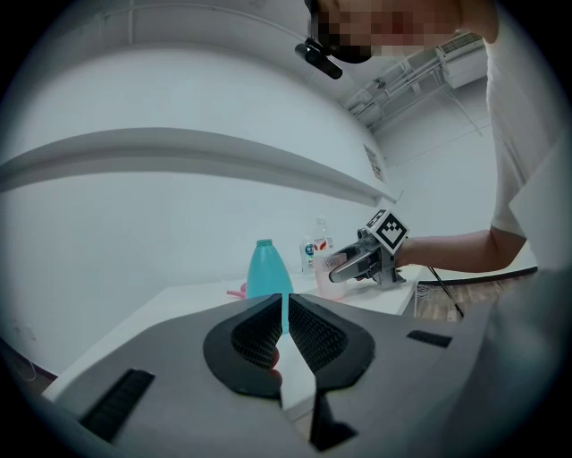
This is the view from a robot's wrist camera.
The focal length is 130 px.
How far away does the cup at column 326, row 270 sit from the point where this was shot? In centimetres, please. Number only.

26.2

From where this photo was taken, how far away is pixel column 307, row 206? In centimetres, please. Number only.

98.5

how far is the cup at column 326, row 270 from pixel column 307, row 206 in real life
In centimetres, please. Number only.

76.8

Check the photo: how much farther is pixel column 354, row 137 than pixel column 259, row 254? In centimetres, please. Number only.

130.0

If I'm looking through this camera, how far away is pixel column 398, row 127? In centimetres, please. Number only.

168.3

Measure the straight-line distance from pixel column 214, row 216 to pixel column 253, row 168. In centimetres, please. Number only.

39.9

